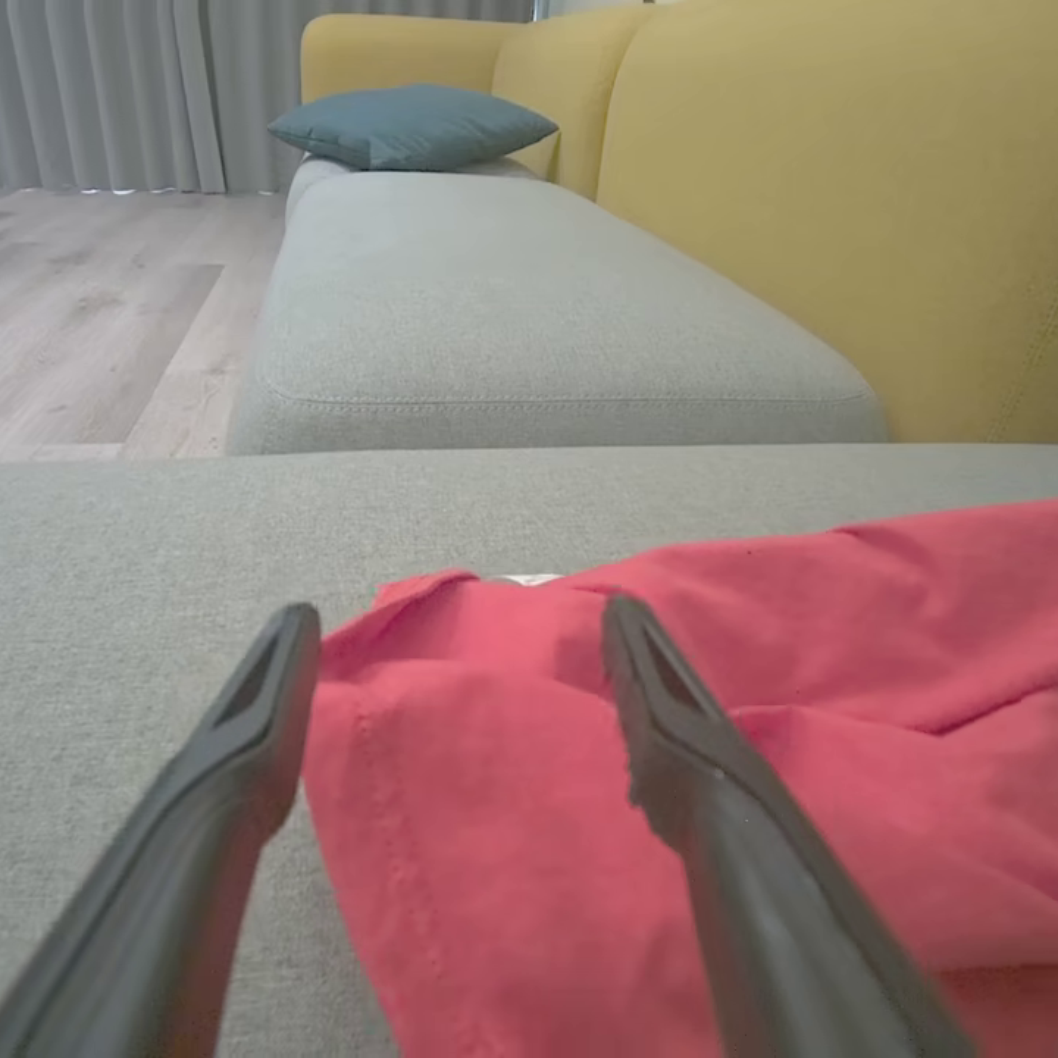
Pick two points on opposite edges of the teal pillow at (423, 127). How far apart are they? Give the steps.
Physical span: about 65.6 cm
Endpoints: (269, 127), (556, 127)
Span in pixels = 556 - 269 = 287 px
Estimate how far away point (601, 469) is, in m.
0.371
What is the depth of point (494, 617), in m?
0.203
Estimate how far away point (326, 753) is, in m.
0.163
